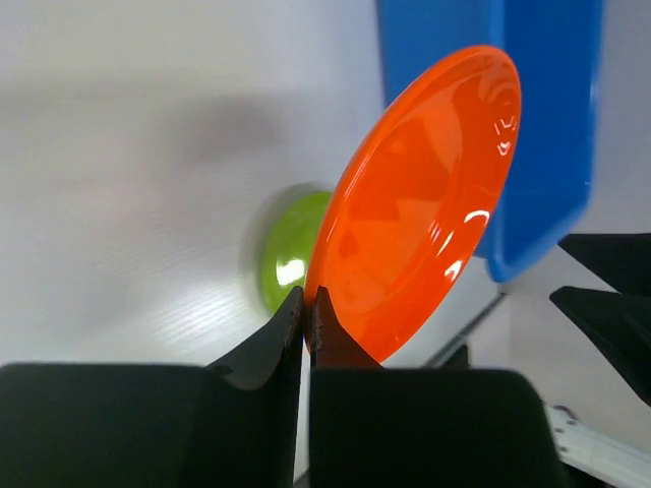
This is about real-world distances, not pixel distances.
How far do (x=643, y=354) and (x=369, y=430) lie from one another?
0.892ft

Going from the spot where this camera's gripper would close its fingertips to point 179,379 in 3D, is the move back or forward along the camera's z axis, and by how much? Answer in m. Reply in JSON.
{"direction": "back", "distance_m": 0.116}

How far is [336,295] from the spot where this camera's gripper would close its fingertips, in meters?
0.03

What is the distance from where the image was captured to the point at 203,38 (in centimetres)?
30.8

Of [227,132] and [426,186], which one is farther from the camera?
[227,132]

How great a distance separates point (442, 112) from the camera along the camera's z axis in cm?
18.1

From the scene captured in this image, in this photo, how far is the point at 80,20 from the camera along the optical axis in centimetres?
25.0

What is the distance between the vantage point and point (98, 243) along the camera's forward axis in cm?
27.4

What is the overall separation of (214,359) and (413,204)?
0.24 m

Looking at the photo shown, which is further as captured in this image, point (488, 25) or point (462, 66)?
point (488, 25)

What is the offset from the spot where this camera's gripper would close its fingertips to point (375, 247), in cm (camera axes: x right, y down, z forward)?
(3.1, -1.7, 4.5)

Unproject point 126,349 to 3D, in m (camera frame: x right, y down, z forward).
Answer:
(-0.149, 0.076, 0.297)

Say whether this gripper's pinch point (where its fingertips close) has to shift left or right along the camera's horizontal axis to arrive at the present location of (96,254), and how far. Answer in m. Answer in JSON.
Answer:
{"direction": "left", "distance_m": 0.153}

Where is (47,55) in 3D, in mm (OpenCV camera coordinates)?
(-170, -117, 241)

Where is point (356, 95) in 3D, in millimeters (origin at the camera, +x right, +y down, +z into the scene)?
(34, -168, 437)

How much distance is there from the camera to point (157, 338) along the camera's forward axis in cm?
31.3

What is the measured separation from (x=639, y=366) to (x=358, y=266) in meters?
0.18

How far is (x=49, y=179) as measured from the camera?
0.819ft

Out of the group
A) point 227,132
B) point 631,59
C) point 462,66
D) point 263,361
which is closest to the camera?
point 263,361

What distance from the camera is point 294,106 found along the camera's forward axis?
37.9cm

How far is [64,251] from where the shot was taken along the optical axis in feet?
0.85

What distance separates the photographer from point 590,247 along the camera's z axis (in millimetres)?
298

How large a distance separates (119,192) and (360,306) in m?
0.19

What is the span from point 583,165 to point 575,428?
38.6 cm

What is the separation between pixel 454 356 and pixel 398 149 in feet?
1.90

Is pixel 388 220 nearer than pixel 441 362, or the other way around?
pixel 388 220

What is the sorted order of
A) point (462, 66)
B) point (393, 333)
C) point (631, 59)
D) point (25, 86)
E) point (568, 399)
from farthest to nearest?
point (568, 399), point (631, 59), point (25, 86), point (393, 333), point (462, 66)
